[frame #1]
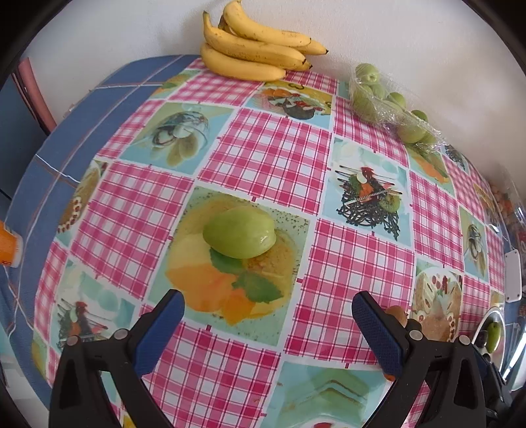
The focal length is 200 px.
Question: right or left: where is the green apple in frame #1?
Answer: Right

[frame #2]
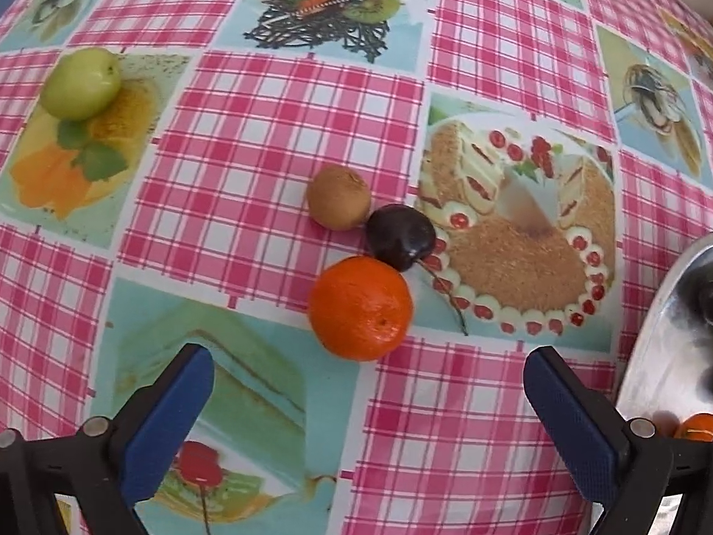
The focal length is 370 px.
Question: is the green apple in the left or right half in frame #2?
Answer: Left

